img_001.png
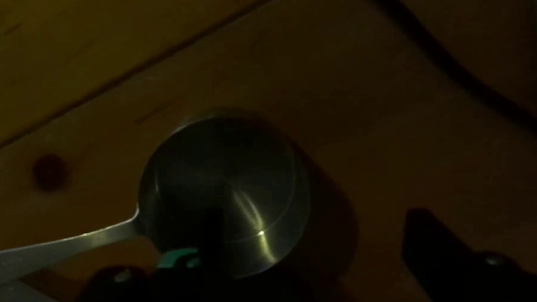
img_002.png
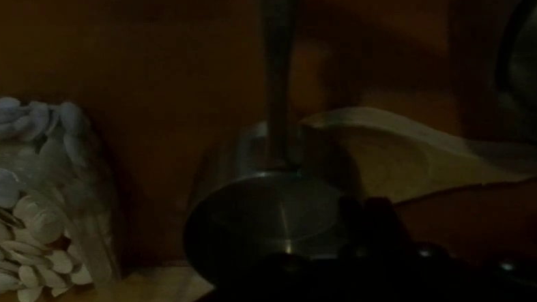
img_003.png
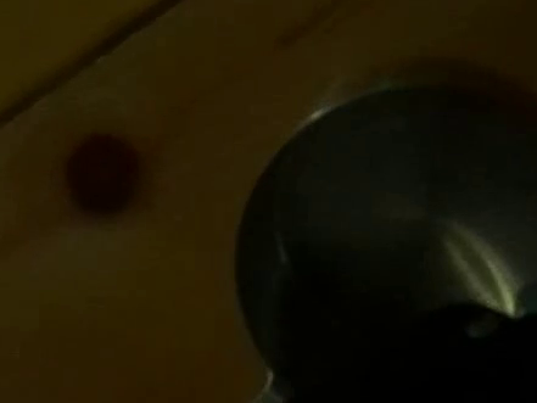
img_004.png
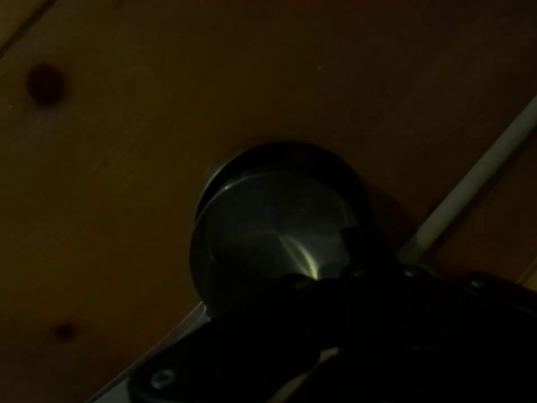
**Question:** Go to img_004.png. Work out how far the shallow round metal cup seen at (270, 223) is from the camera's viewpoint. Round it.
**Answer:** 17 cm

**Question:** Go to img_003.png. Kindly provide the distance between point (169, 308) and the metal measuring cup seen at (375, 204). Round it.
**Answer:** 6 cm

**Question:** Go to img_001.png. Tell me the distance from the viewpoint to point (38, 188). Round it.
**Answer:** 20 cm

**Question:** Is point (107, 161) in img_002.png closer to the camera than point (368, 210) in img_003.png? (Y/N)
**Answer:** N

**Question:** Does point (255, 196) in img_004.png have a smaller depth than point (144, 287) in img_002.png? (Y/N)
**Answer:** Y

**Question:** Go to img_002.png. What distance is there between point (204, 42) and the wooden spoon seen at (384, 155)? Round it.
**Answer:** 9 cm

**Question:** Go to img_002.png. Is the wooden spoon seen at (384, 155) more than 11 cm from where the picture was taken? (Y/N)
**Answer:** Y

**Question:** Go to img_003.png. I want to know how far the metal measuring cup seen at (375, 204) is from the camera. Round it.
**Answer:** 17 cm

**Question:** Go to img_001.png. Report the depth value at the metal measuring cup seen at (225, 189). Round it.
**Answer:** 18 cm

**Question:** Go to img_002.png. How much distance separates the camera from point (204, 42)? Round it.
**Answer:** 20 cm

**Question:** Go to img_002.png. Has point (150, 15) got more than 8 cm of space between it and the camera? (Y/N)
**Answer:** Y

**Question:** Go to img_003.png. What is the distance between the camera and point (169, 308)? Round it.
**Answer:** 21 cm

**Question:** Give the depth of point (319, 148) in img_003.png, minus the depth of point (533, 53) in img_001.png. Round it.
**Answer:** -3 cm

